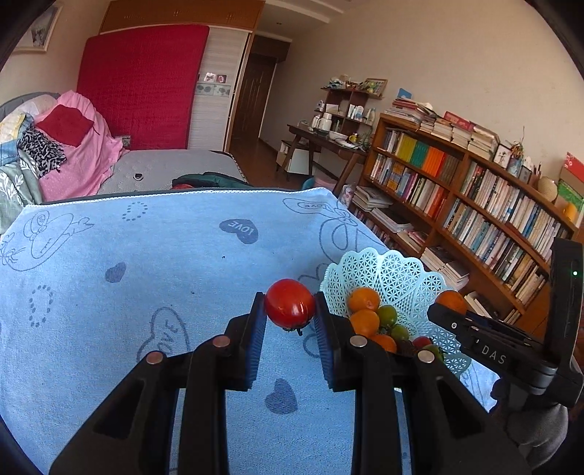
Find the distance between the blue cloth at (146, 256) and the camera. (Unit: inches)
10.6 inches
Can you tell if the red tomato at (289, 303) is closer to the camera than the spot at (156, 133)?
yes
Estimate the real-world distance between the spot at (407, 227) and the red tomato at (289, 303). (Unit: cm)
168.5 centimetres
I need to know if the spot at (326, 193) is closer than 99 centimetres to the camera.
yes
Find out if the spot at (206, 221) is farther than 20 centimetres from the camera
yes
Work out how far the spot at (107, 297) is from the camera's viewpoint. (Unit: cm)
19.5 centimetres
